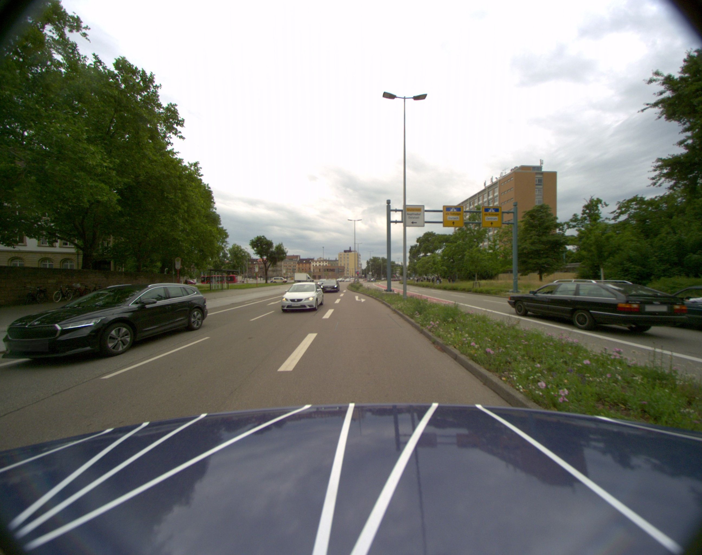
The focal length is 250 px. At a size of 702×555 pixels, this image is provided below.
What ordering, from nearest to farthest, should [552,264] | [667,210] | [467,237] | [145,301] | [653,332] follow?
1. [653,332]
2. [145,301]
3. [667,210]
4. [552,264]
5. [467,237]

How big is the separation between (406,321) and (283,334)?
4195mm

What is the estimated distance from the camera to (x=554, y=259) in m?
34.9

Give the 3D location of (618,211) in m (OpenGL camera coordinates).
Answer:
(30.85, 7.94, -28.60)

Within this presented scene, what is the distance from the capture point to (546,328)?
801 centimetres

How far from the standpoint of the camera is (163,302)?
7.13 metres

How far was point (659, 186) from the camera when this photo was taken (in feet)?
50.8

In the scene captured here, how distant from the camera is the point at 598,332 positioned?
7.42m

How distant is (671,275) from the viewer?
58.7 feet

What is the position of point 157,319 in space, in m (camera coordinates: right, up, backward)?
(-5.26, -1.07, -6.66)

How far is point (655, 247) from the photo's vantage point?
19.3 m

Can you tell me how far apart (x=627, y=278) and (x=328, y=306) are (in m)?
23.4

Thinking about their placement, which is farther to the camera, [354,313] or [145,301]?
[354,313]

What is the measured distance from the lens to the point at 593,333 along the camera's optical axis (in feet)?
24.1

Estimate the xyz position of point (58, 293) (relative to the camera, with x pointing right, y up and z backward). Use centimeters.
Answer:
(-1880, -83, -1574)

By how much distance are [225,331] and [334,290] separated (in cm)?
1837

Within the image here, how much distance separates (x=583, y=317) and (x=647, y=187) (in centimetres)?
1682

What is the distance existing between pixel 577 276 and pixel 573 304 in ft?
127

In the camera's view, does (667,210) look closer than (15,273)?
No

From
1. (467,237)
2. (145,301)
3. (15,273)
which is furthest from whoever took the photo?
(467,237)

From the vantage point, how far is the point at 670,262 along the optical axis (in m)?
18.2

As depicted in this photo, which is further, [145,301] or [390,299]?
[390,299]

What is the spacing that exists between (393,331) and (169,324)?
6.58 meters
